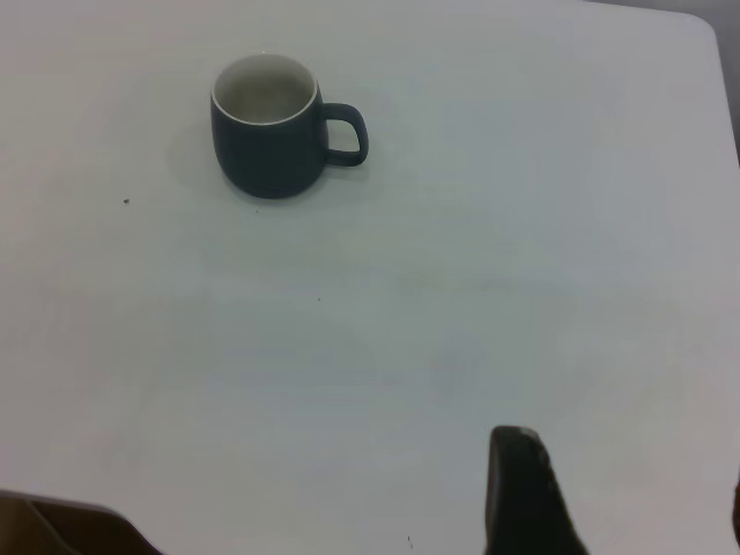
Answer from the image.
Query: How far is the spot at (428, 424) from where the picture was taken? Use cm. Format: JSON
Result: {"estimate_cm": 48.4}
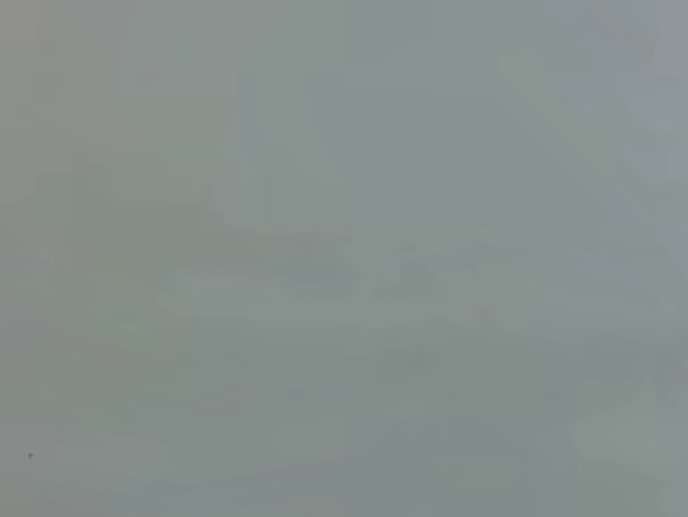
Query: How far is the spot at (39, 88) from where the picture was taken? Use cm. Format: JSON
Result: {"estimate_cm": 62.0}
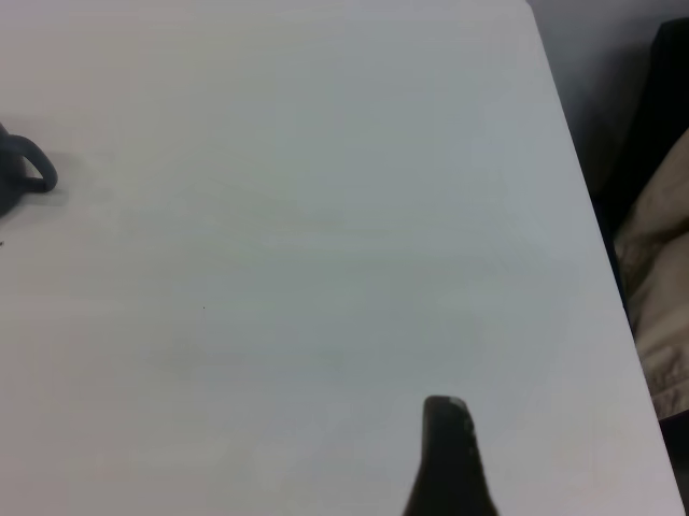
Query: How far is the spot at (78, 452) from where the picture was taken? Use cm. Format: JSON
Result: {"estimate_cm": 46.0}
